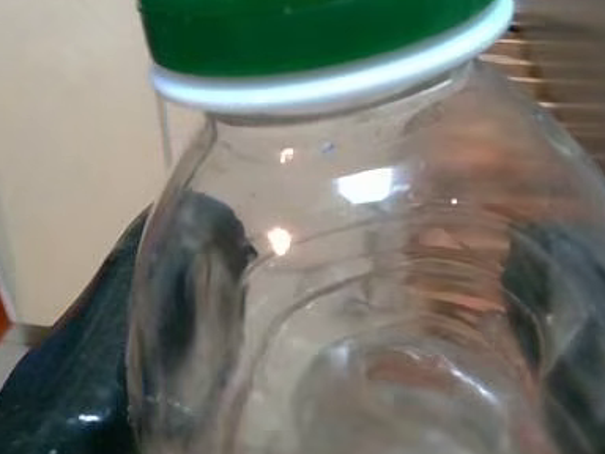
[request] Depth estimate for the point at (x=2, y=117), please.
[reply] 773 mm
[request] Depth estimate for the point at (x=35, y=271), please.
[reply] 924 mm
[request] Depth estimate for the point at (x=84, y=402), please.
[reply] 62 mm
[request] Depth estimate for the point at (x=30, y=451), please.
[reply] 59 mm
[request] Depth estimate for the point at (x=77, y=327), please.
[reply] 70 mm
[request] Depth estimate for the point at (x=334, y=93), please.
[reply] 58 mm
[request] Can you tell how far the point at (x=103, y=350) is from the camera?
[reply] 67 mm
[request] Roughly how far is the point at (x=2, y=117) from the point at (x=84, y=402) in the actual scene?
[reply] 805 mm
